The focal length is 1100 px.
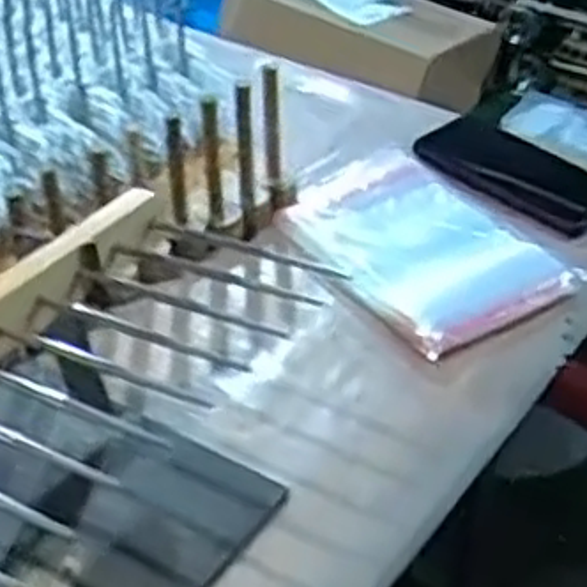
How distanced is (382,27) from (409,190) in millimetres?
320

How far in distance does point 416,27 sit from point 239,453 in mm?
600

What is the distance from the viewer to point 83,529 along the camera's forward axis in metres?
0.60

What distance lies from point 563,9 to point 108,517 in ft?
2.54

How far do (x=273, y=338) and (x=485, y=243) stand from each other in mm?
175

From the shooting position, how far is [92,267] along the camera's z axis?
59.5 centimetres

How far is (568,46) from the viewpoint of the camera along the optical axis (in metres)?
1.12

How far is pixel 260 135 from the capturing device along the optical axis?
2.660 feet

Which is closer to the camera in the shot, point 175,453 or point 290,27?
point 175,453

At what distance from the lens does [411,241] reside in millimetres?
782

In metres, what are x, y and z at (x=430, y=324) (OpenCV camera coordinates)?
(0.088, 0.020, 0.703)

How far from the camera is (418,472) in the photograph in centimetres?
63.2

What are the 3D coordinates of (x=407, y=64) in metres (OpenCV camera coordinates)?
(0.117, -0.234, 1.111)

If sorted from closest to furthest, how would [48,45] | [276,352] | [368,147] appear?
[276,352] → [48,45] → [368,147]

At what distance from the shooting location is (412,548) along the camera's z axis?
0.59 meters

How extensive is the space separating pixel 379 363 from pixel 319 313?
2.47 inches

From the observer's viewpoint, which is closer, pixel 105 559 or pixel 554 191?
pixel 105 559

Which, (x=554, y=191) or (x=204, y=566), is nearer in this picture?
(x=204, y=566)

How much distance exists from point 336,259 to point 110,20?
0.28m

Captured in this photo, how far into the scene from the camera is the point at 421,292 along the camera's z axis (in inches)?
29.31

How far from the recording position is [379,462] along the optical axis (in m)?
0.64

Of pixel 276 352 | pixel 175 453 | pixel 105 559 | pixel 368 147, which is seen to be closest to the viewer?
pixel 105 559

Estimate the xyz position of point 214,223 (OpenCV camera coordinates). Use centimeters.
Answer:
(-5.7, -5.1, 79.7)
